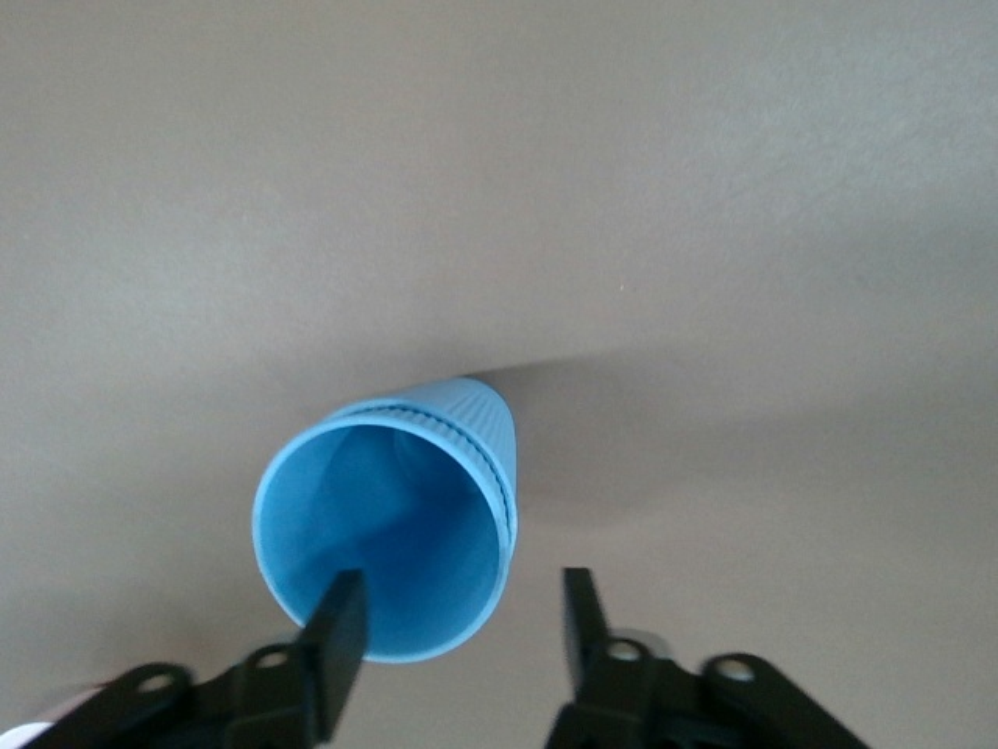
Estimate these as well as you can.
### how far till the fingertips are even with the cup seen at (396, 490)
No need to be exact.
0.10 m

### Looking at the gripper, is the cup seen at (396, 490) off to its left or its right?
left

